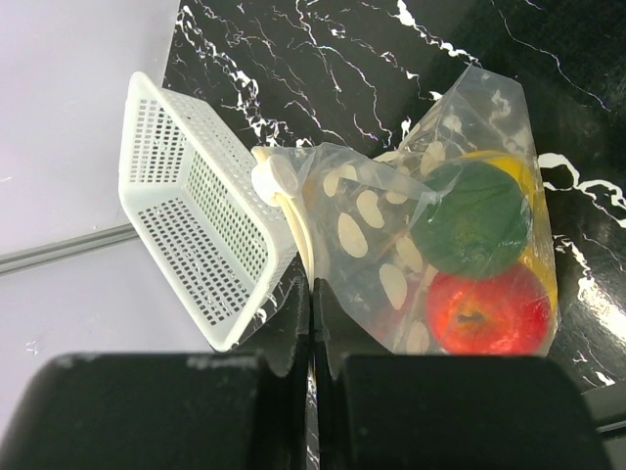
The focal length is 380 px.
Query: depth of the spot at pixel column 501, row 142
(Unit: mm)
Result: 311
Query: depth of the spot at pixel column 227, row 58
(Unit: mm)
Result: 532
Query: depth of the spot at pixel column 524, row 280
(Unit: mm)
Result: 236
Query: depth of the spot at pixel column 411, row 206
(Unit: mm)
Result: 236
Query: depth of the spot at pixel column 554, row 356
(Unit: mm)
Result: 342
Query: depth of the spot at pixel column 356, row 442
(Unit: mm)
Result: 33
